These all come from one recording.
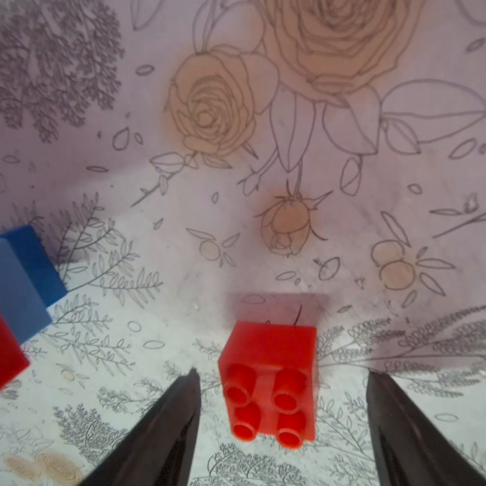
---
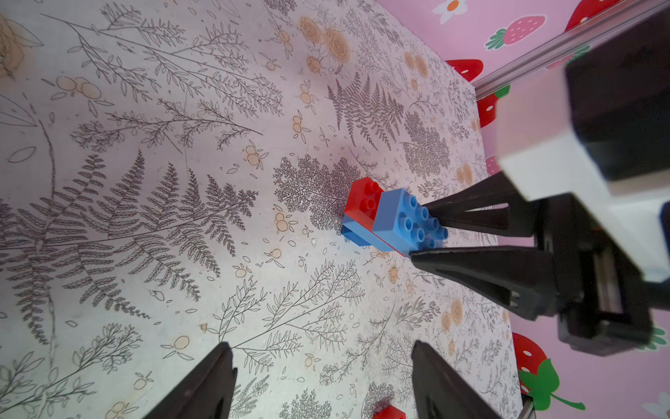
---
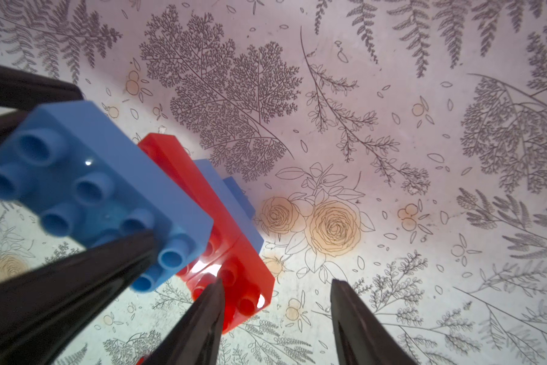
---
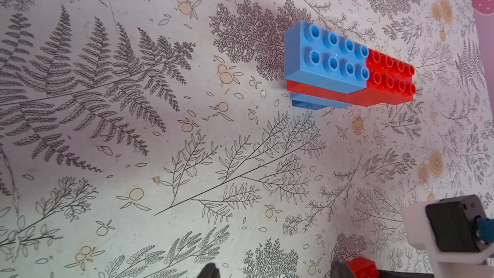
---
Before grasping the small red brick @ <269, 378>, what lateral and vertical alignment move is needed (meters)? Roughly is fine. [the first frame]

0.01 m left; 0.01 m up

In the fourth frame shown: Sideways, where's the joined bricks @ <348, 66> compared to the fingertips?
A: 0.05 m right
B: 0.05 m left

A

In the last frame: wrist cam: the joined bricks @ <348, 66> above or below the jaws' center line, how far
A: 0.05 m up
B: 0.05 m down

A

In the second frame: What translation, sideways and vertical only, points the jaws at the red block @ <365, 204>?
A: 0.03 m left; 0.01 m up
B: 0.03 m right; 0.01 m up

B

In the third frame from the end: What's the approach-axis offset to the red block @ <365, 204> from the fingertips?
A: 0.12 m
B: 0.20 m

A

